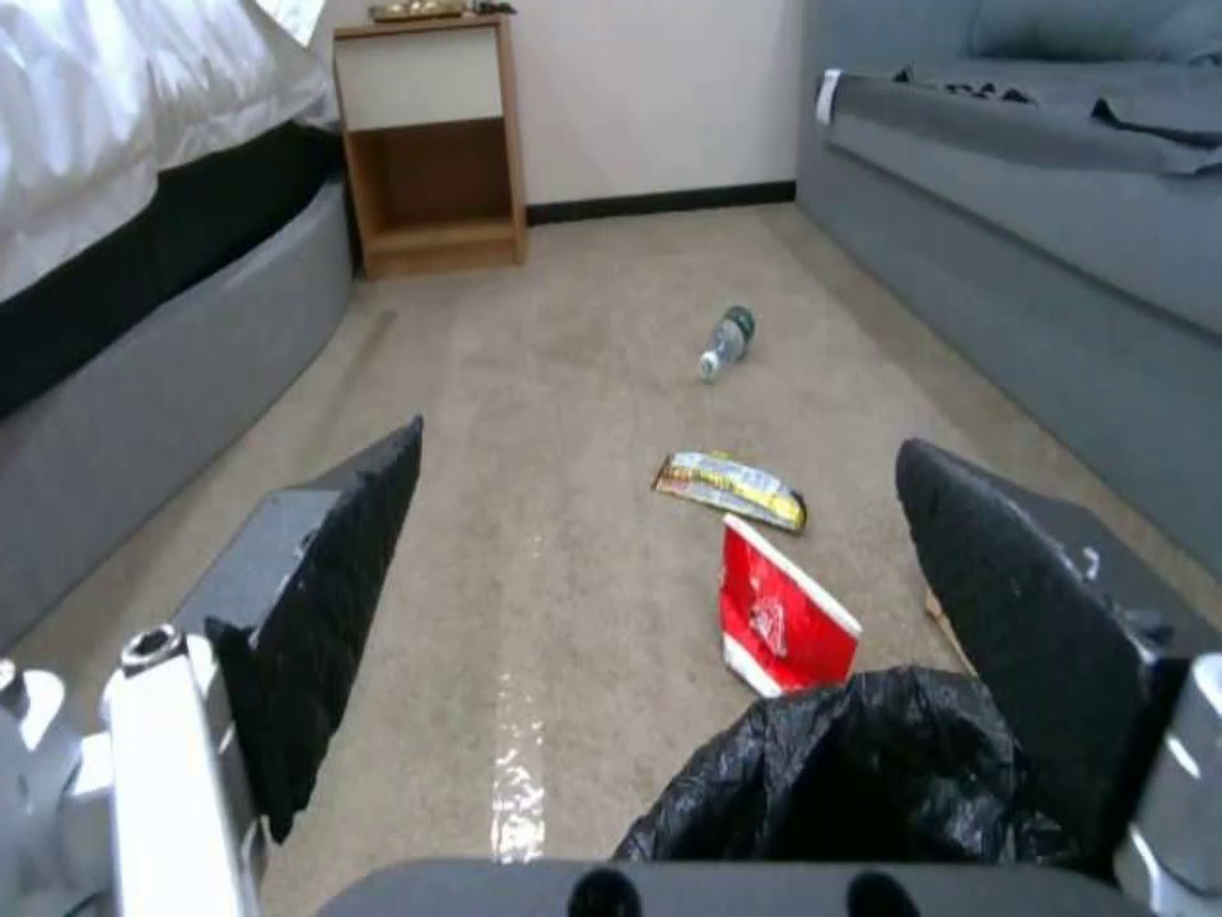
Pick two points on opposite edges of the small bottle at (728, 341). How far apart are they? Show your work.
Physical span ≈ 14.2 cm
Edges: (707, 381), (747, 308)
Span in the image = √((747 - 707)² + (381 - 308)²) = 83 px
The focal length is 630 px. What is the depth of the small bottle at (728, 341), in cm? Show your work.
Depth = focal length × physical span / span in the image = 630 × 14.2 / 83 = 107.8 cm
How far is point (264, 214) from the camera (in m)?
1.162
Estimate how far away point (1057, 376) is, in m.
0.849
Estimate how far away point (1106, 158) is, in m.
0.739
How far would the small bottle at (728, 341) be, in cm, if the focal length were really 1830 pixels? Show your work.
Depth = focal length × physical span / span in the image = 1830 × 14.2 / 83 = 313.1 cm
